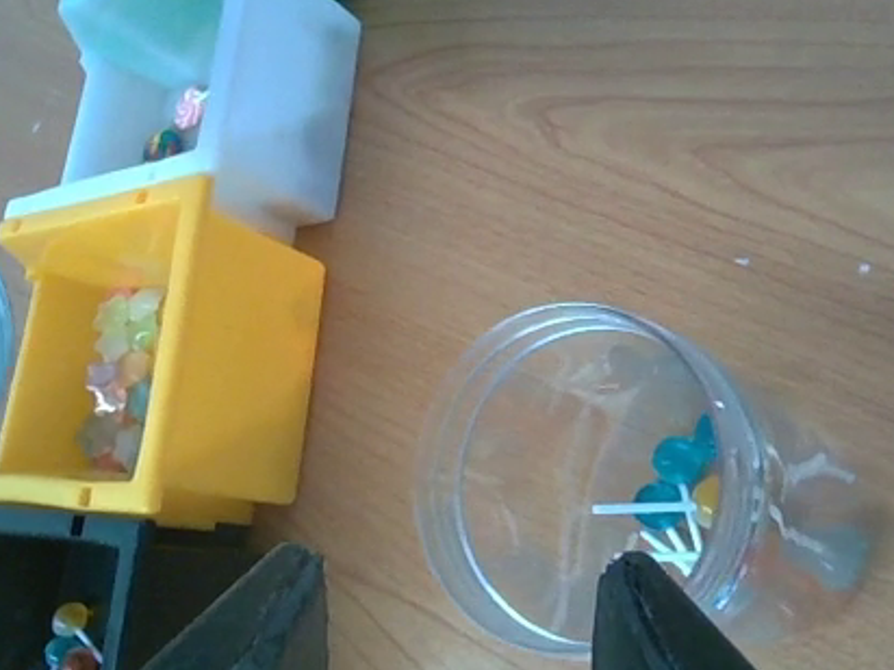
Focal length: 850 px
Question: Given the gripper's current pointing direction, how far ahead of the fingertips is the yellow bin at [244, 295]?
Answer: Measured along the approach axis, the fingertips are short of the yellow bin at [244, 295] by 21.3 cm.

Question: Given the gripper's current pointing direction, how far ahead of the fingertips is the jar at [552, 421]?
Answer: Measured along the approach axis, the fingertips are short of the jar at [552, 421] by 16.8 cm.

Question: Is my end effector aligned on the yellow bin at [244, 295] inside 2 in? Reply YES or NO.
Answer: NO

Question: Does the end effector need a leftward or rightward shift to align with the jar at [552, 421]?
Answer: Compared with the jaws, the jar at [552, 421] is off to the right.

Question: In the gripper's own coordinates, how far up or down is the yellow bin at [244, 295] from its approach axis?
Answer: For the arm to point straight at the yellow bin at [244, 295], its up/down shift in the end effector's frame is 6.6 cm down.

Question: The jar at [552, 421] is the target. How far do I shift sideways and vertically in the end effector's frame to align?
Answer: Aligning the claw with the jar at [552, 421] in the gripper's own frame takes 2.7 cm right and 9.0 cm down.

